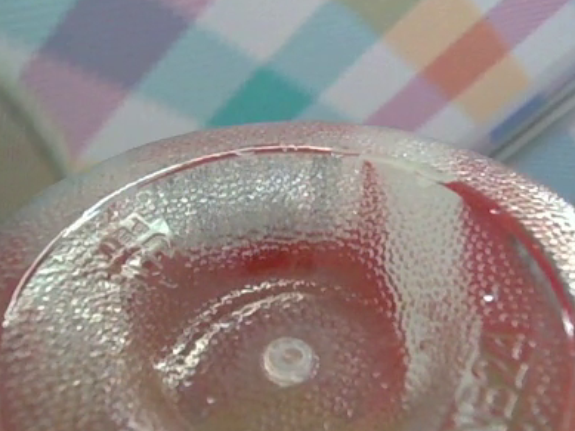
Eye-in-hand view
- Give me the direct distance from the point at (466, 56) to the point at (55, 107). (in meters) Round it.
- Approx. 0.44m.
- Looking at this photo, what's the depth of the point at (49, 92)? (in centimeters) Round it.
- Approx. 48cm.
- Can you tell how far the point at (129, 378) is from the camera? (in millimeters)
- Approx. 84mm.
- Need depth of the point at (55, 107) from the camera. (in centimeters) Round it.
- Approx. 49cm.
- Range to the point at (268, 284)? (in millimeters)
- Approx. 104mm.
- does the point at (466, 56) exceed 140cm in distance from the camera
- No.
